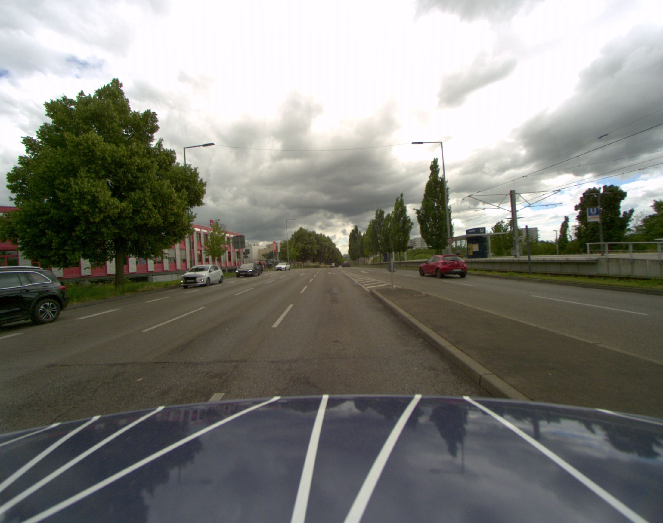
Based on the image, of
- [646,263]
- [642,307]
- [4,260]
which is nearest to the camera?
[642,307]

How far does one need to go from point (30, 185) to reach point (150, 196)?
5757 mm

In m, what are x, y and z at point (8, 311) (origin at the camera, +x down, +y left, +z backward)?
(1.28, 8.17, -6.81)

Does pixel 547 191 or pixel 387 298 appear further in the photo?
pixel 547 191

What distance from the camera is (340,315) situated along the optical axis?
25.5ft

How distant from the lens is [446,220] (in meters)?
25.7

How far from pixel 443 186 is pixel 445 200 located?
1.37 m

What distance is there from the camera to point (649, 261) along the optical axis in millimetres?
14676

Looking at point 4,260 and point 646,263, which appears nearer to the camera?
point 646,263

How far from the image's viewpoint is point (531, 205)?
1026 inches

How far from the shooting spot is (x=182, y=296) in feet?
44.3

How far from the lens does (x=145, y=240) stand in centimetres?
1645

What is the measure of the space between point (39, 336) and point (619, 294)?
17.3 meters

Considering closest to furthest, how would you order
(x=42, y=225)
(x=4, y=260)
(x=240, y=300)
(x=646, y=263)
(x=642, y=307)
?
(x=642, y=307) < (x=240, y=300) < (x=42, y=225) < (x=646, y=263) < (x=4, y=260)

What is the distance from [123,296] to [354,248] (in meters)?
64.3

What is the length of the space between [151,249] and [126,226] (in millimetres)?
4857

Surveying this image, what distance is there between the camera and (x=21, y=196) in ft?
48.3

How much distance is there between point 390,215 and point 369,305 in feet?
116

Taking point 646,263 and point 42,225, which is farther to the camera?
point 646,263

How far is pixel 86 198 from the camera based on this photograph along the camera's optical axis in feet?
37.9

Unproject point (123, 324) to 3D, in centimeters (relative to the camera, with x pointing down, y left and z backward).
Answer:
(178, 582, -761)

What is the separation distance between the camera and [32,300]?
23.9 feet

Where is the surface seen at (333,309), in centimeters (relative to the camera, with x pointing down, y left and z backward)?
(152, -8, -871)
